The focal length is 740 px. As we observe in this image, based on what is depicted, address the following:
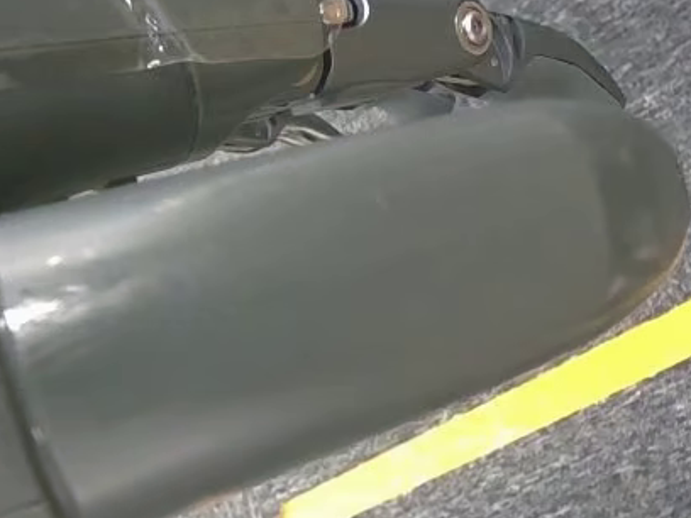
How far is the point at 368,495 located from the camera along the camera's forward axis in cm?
70.5

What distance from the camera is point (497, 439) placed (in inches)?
25.36

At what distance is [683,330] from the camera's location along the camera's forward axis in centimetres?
57.8

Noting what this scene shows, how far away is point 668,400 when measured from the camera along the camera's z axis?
22.35 inches

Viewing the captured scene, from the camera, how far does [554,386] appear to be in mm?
628

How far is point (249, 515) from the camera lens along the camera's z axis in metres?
0.783

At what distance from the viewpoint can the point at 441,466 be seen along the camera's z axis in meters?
0.668

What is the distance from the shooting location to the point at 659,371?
0.578 m
